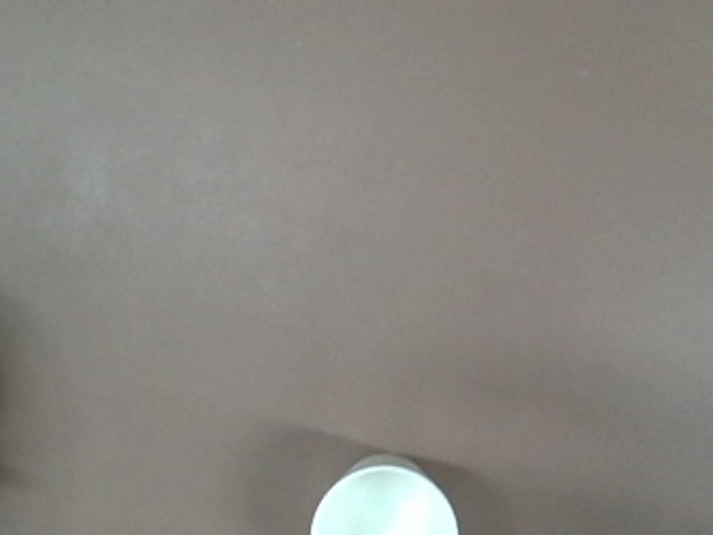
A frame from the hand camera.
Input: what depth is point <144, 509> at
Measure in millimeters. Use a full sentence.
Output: In camera coordinates, point <144, 509> has a depth of 499 mm.
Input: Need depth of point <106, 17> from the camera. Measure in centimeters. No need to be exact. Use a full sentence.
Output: In this image, the depth of point <106, 17> is roughly 51 cm.
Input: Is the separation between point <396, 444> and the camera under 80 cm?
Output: Yes
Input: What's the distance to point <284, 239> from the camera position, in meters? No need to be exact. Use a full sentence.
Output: The distance between the lens and point <284, 239> is 0.50 m.
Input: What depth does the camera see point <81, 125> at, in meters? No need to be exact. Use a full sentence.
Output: Seen from the camera, point <81, 125> lies at a depth of 0.51 m.
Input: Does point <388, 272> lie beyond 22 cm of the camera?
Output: Yes
